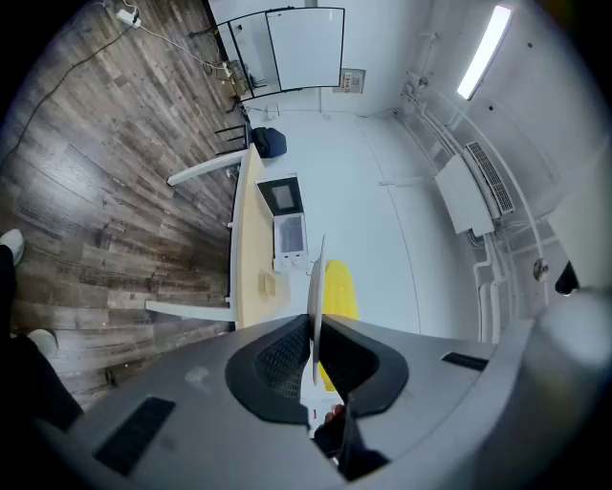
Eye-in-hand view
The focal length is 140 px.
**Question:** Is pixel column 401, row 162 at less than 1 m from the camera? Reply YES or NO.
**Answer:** NO.

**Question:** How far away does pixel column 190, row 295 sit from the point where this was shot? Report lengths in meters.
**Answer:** Approx. 0.907 m.

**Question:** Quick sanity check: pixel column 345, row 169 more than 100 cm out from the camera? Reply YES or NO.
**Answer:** YES.

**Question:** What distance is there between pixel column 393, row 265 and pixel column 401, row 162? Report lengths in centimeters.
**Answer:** Approx. 154.5 cm.

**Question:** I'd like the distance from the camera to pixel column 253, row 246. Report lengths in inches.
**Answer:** Approx. 25.8 in.

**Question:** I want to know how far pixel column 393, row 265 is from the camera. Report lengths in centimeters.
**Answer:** Approx. 141.9 cm.

